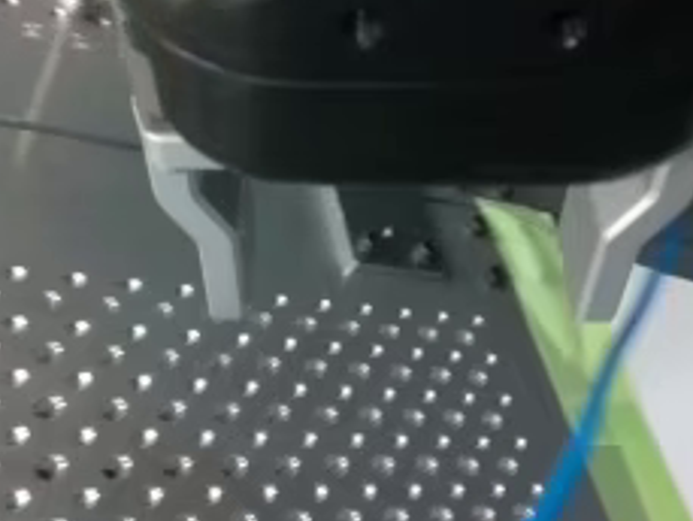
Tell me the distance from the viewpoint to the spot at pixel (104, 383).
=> 303mm
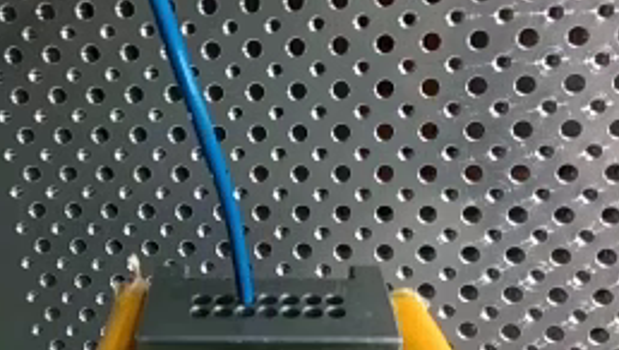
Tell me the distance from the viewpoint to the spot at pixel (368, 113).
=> 340mm
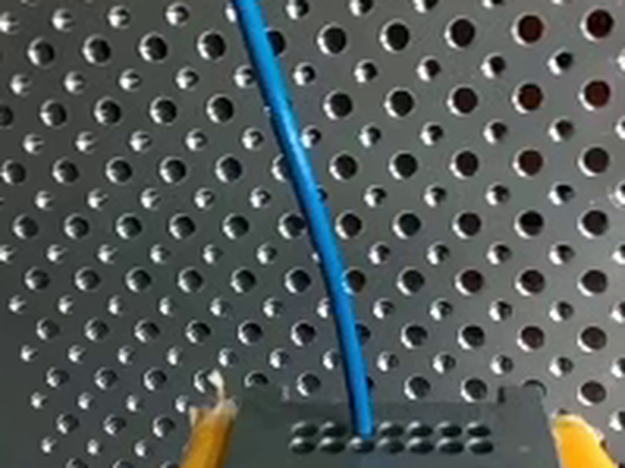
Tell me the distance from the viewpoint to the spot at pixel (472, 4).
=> 288mm
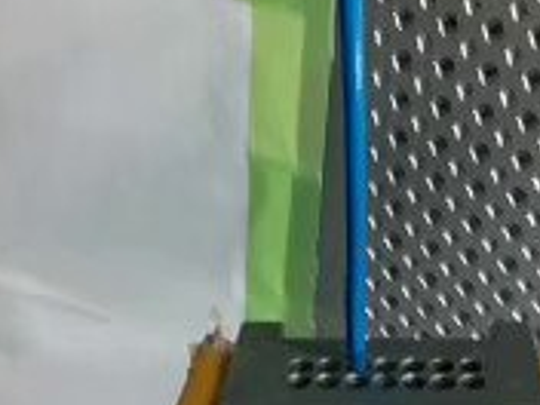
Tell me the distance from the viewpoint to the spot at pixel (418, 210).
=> 453mm
